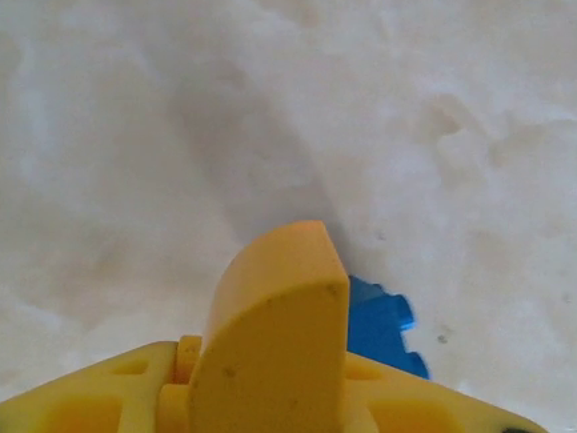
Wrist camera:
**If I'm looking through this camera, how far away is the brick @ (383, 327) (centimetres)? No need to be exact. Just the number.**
13

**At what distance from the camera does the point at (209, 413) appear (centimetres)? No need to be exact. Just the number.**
7

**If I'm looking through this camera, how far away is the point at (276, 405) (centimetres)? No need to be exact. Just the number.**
7

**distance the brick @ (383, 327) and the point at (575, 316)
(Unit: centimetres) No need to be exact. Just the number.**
8

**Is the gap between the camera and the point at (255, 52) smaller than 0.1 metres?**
nope

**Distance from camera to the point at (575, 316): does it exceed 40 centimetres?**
nope

